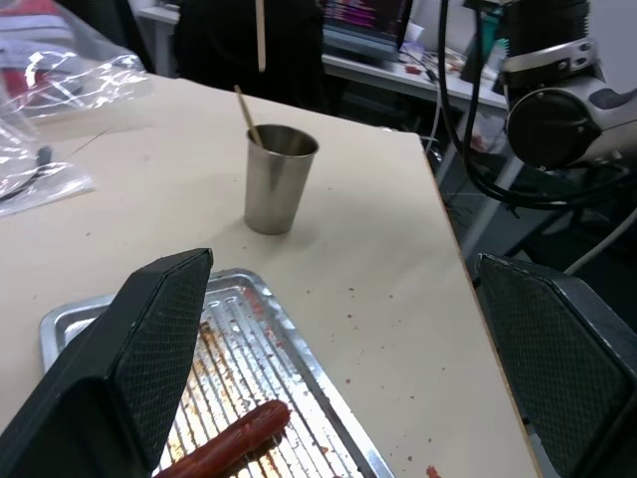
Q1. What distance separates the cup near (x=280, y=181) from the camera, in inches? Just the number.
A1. 13.3

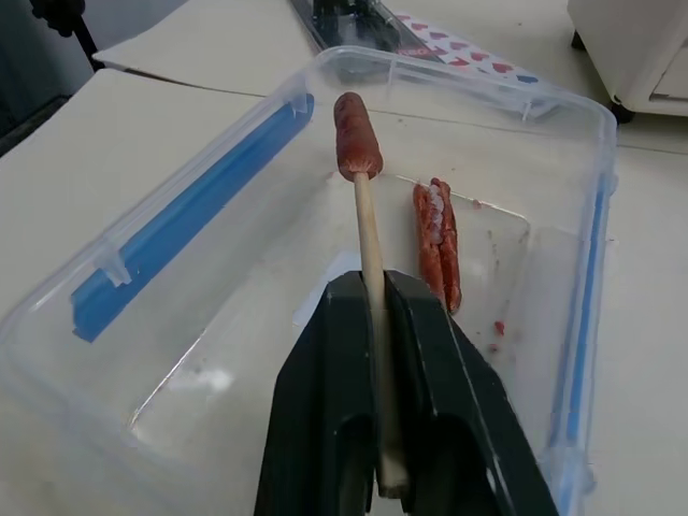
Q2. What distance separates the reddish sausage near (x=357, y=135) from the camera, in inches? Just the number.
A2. 6.3

